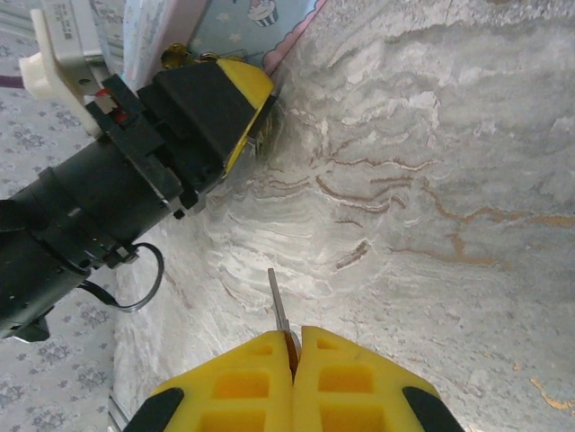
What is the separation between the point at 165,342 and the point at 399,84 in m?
0.37

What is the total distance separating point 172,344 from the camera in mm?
380

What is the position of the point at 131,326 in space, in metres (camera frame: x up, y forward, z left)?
(-0.172, 0.546, 0.246)

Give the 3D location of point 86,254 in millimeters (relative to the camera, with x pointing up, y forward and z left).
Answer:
(-19, 177, 103)

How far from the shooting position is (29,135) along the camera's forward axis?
684 mm

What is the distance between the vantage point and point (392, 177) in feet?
0.49

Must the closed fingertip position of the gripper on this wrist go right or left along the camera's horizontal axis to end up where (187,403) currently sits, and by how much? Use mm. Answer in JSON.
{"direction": "left", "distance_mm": 18}

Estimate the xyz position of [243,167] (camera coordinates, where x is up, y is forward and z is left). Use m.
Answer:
(0.036, 0.264, 0.034)

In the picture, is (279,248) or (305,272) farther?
(279,248)

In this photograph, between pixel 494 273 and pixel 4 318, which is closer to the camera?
pixel 494 273

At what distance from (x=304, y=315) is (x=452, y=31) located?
0.15 m

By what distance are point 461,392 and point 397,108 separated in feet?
0.37

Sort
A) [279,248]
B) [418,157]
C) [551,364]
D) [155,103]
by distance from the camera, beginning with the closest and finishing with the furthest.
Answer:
[551,364] < [418,157] < [155,103] < [279,248]

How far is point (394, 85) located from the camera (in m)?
0.15

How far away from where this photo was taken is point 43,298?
0.17m

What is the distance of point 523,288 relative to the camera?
0.11 metres

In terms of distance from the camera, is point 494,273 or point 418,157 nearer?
point 494,273

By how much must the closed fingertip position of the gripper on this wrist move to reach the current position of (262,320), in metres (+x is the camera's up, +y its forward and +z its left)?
(-0.033, 0.135, 0.018)

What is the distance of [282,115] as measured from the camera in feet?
0.74

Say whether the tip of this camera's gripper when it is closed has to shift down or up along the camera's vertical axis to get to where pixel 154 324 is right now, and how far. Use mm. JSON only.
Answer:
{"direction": "down", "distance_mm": 101}

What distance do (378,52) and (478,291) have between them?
0.11 m

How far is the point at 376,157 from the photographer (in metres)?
0.16

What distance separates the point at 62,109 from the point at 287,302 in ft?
2.47

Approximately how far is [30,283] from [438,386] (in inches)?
7.27

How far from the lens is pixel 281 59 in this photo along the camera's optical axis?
229 mm

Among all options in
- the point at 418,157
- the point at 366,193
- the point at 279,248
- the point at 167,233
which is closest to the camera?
the point at 418,157

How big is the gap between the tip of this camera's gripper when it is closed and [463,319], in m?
0.07
